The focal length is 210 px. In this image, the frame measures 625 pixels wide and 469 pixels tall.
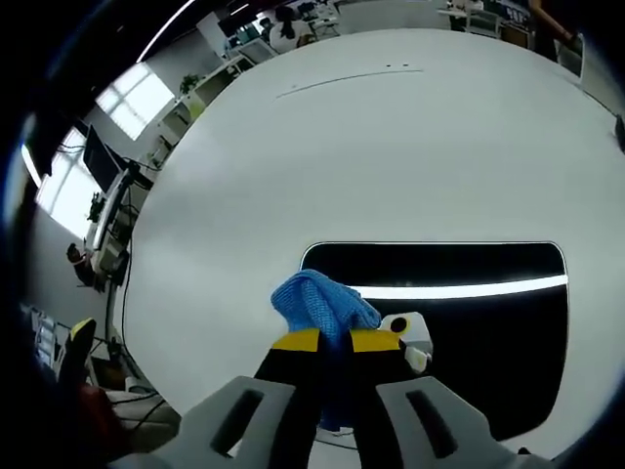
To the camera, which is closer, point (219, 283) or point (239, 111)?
point (219, 283)

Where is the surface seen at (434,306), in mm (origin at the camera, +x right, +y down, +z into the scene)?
(73, 45, 117)

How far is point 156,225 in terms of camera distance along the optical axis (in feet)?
1.029

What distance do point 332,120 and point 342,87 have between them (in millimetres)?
109

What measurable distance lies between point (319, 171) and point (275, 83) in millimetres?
387

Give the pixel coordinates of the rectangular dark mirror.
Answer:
(488,322)

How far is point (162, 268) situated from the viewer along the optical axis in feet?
0.807

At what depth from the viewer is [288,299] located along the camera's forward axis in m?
0.118

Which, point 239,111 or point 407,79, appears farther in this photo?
point 239,111

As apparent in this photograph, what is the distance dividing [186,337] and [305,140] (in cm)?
28.1

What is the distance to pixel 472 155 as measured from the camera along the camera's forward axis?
15.3cm

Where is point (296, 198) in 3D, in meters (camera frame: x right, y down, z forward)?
(-0.027, -0.039, 0.199)

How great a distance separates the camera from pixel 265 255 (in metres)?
0.184

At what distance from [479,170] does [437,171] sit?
4.7 centimetres

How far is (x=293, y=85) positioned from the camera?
347 mm

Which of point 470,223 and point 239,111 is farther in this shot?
point 239,111

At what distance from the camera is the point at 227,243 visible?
0.208 meters

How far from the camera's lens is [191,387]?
150 millimetres
